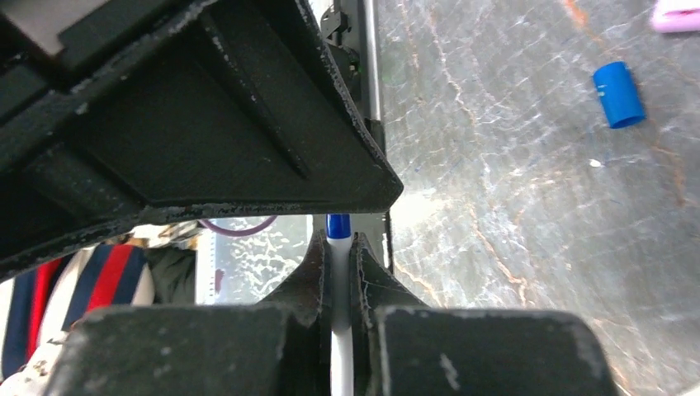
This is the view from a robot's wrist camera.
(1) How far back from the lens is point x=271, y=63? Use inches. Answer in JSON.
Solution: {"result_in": 3.5}
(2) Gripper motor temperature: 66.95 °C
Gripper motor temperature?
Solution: 66.95 °C
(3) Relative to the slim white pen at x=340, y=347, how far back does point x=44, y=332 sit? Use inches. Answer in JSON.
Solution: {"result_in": 26.5}
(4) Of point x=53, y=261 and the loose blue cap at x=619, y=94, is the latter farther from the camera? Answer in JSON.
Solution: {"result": false}
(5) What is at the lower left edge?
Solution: It is striped fabric in red, white and dark blue.
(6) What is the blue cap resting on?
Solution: The blue cap is on a grey, marble-patterned surface.
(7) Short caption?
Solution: Black gripper with a white pen
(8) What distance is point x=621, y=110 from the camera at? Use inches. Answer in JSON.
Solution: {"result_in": 6.8}
